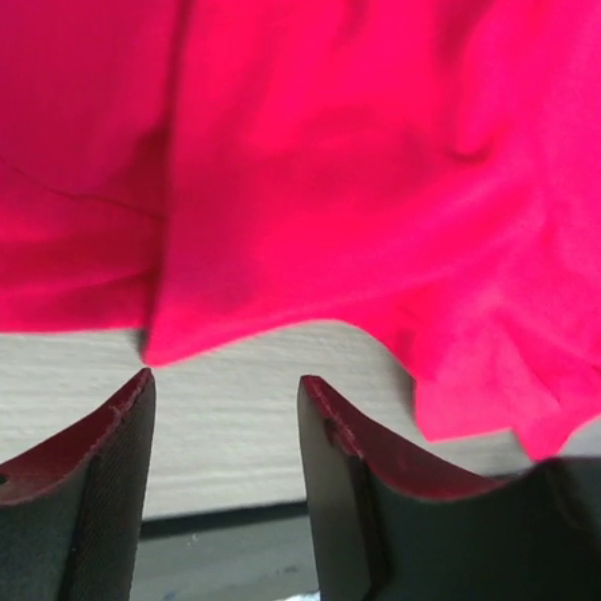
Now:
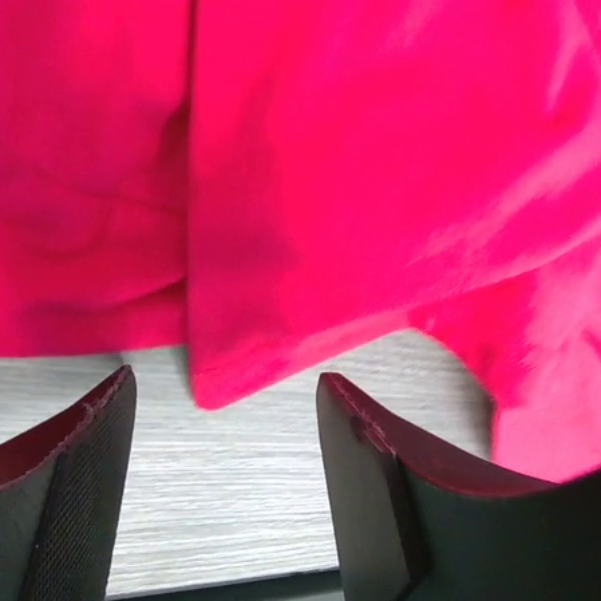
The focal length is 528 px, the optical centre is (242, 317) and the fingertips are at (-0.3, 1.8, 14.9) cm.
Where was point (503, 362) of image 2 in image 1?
[420, 344]
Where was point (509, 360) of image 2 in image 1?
[425, 343]
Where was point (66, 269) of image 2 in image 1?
[46, 258]
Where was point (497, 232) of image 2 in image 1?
[415, 246]
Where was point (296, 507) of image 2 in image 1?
[246, 453]
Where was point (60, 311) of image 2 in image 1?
[39, 293]
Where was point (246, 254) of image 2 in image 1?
[215, 255]
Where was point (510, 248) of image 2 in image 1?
[427, 259]
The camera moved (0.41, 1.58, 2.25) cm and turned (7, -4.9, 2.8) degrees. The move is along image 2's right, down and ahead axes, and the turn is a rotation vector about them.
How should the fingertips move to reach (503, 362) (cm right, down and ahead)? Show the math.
Same point in image 1: (420, 344)
Lens distortion: small
Corrected for the turn = (420, 344) rotated by (-7, 4.9, -2.8) degrees = (477, 401)
Parallax in y = 401 - 362 = 39 px
Pixels from centre = 401 - 317 = 84 px
Depth = (focal length × move down - pixels from centre × move ahead) / parallax = (528 × 1.58 - 84 × 2.25) / 39 = (834.24 - 189) / 39 = 645.24 / 39 = 16.5 cm
Right of the camera = (x - centre x) × depth / focal length = (503 - 242) × 16.5 / 528 = 8.2 cm
Down from the camera = (y - centre y) × depth / focal length = (362 - 317) × 16.5 / 528 = 1.4 cm
Offset = (right, down, depth) - fingertips = (8.2, 1.4, 16.5) - (-0.3, 1.8, 14.9) = (8.5, -0.4, 1.6) cm
Between the fingers? no
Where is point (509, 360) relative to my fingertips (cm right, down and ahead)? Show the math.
Same point in image 1: (425, 343)
Lens distortion: small
Corrected for the turn = (425, 343) rotated by (-7, 4.9, -2.8) degrees = (483, 400)
Parallax in y = 400 - 360 = 40 px
Pixels from centre = 400 - 317 = 83 px
Depth = (focal length × move down - pixels from centre × move ahead) / parallax = (528 × 1.58 - 83 × 2.25) / 40 = (834.24 - 186.75) / 40 = 647.49 / 40 = 16.2 cm
Right of the camera = (x - centre x) × depth / focal length = (509 - 242) × 16.2 / 528 = 8.2 cm
Down from the camera = (y - centre y) × depth / focal length = (360 - 317) × 16.2 / 528 = 1.3 cm
Offset = (right, down, depth) - fingertips = (8.2, 1.3, 16.2) - (-0.3, 1.8, 14.9) = (8.5, -0.5, 1.3) cm
Between the fingers? no
